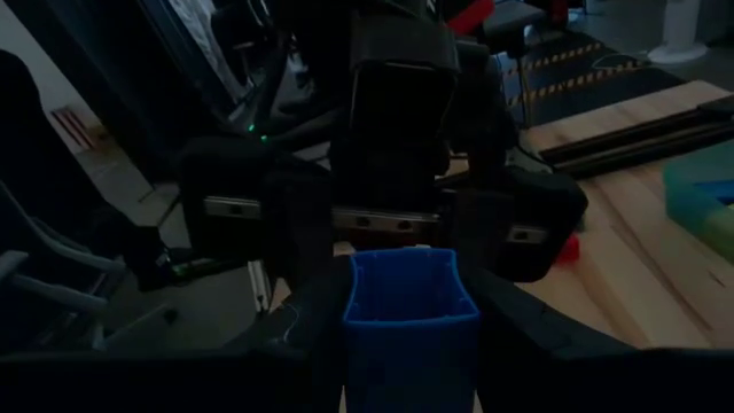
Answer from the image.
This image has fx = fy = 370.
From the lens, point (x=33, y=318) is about 48.8 in away.
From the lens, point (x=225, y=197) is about 6.6 in away.
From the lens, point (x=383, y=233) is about 7.2 in away.
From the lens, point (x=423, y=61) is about 5.7 in away.
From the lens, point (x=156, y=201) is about 119.9 in away.
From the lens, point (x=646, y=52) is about 97.5 in away.
